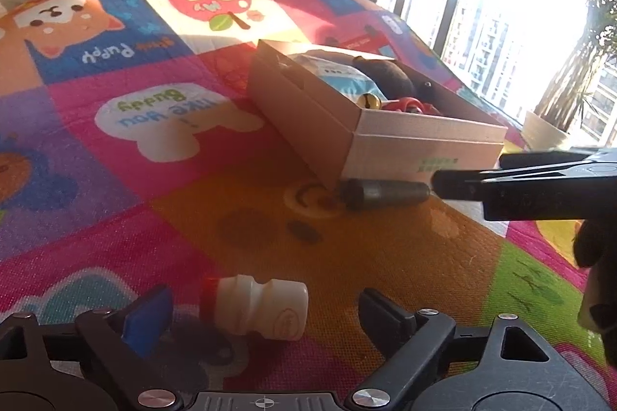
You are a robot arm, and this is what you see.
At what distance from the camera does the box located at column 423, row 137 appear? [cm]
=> 25.2 cm
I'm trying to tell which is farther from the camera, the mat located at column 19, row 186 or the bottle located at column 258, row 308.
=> the mat
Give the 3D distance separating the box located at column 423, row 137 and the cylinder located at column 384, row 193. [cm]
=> 5.6 cm
